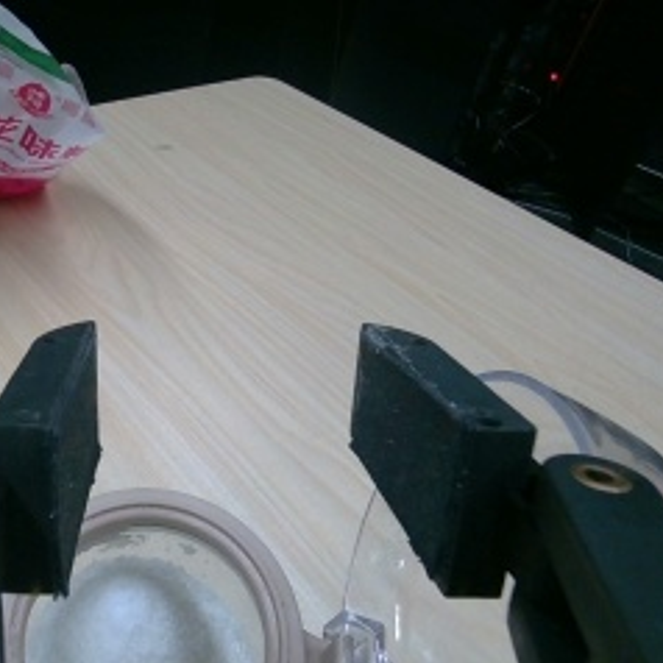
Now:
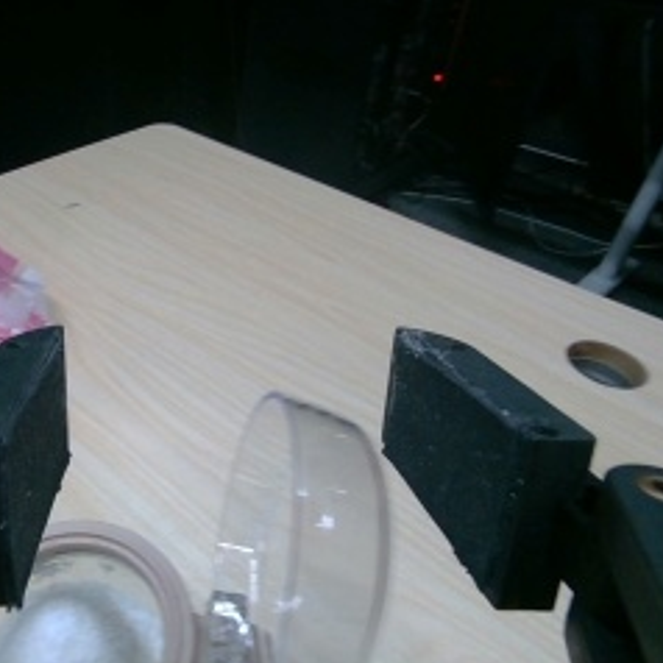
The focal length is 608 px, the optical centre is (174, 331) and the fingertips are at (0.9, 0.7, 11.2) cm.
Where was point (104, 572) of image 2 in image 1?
[179, 551]
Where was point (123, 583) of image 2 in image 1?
[202, 569]
